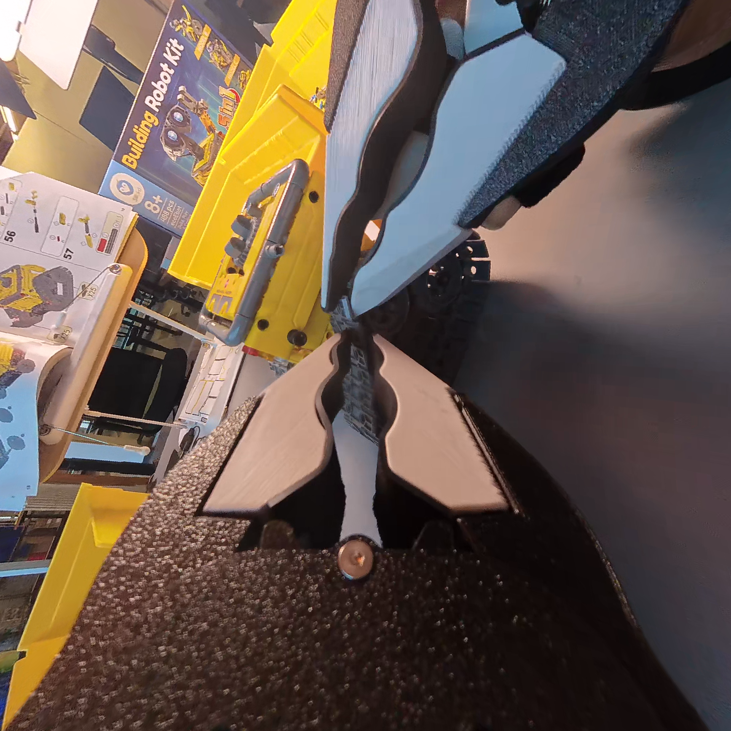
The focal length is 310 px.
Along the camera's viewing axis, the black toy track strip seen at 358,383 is 16.2 centimeters out.
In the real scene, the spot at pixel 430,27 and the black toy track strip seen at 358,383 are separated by 13.1 centimeters, point to point.
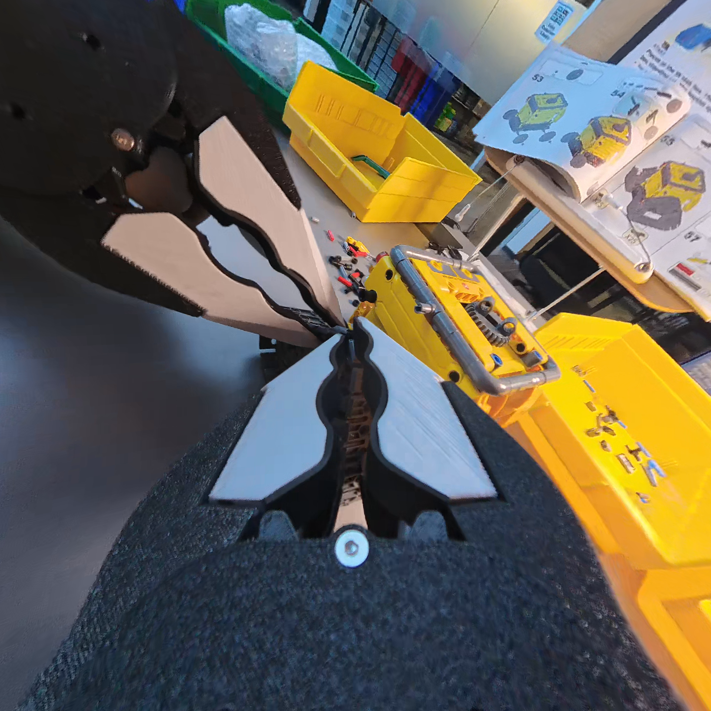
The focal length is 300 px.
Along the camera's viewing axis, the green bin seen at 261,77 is 43.9 centimeters out.
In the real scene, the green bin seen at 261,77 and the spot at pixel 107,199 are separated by 49.1 centimeters, point to point.
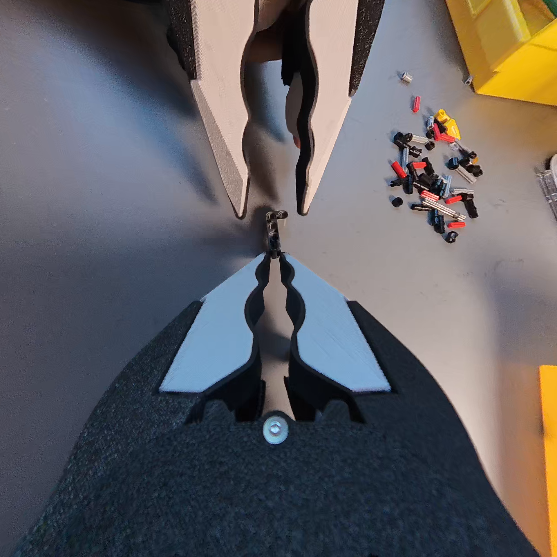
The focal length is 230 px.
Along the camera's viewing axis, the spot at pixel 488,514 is 4.3 centimeters out.
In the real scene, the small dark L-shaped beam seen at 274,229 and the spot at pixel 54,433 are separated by 15.6 centimeters, point to point.
